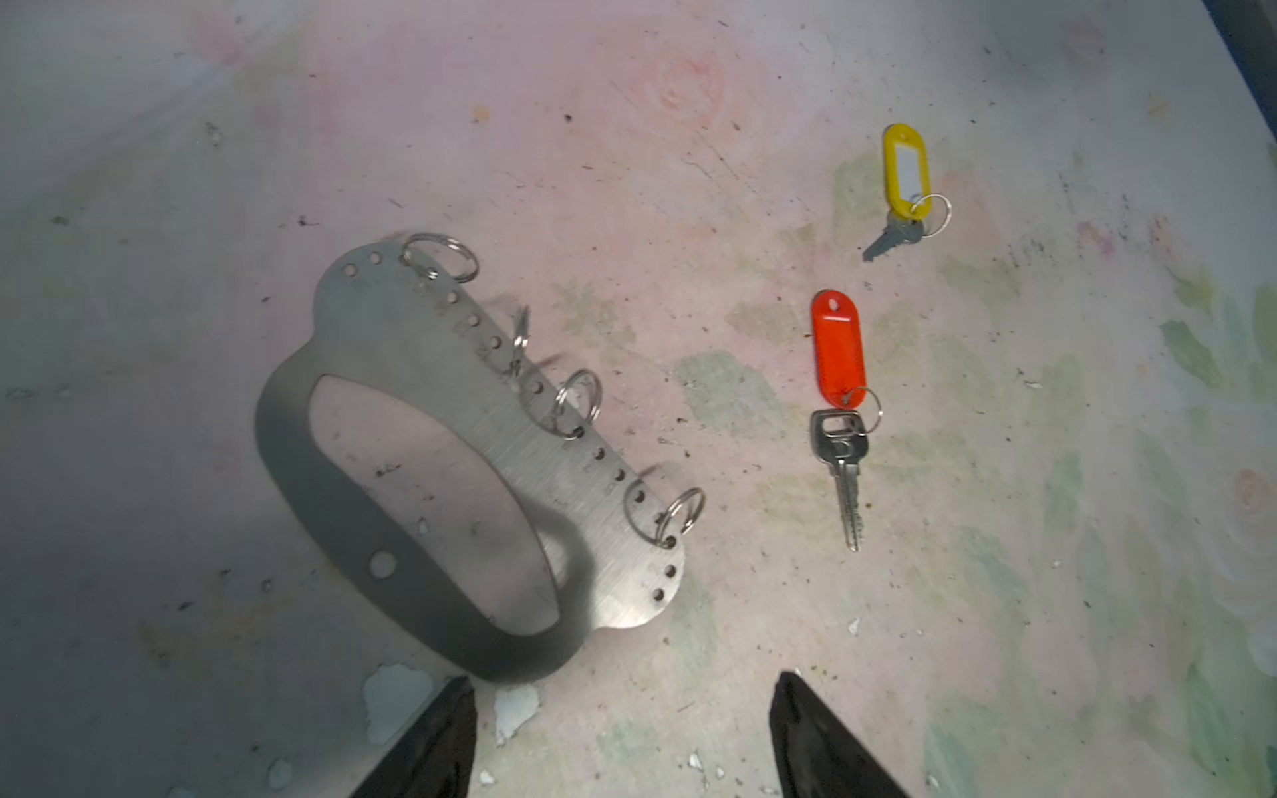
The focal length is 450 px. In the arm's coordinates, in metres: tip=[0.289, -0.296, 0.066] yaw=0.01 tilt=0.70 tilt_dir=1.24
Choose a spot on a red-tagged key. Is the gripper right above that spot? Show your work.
Red-tagged key: pixel (837, 360)
Spot straight below the gripper: (571, 636)
Gap right in the image ≈ 0.109 m
Gap up in the image ≈ 0.095 m
Image right, in the arm's axes = (cos(yaw), sin(yaw)) = (cos(0.01), sin(0.01)) = (1.000, 0.010)
Image up, in the arm's axes = (-sin(yaw), cos(yaw)) = (-0.010, 1.000)
Move = gap right × image right + gap up × image up = 0.109 × (1.000, 0.010) + 0.095 × (-0.010, 1.000) = (0.108, 0.096) m
Target = tip + move = (0.289, -0.296) + (0.108, 0.096) = (0.397, -0.200) m
Length of the move = √(0.108² + 0.096²) = 0.144 m
Lined up (within 0.02 m)? 0.144 ≥ 0.02, so no
